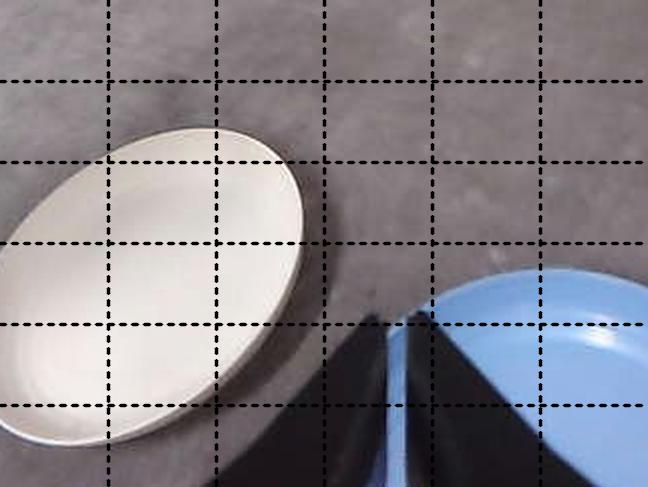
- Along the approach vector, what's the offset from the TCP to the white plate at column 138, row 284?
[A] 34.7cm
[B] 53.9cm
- A
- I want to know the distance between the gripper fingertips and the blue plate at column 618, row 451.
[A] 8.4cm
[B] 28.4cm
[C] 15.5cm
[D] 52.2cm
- B
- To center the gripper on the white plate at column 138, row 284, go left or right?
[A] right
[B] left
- B
